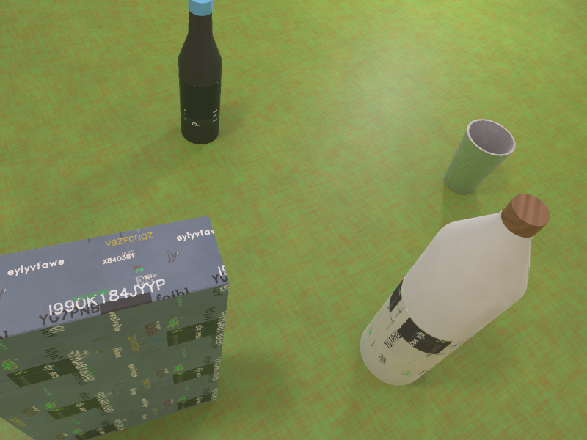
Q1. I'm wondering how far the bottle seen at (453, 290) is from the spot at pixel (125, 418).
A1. 13.5 inches.

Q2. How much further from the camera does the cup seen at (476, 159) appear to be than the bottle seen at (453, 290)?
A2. 12.2 inches.

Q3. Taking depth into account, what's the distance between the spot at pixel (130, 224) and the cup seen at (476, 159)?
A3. 20.0 inches.

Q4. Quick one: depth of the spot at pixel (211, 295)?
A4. 12.1 inches.

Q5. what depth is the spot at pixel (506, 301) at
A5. 15.5 inches.

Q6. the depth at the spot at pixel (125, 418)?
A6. 18.6 inches.

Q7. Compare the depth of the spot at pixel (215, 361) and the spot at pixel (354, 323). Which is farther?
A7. The spot at pixel (354, 323).

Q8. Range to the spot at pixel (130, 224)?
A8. 25.5 inches.

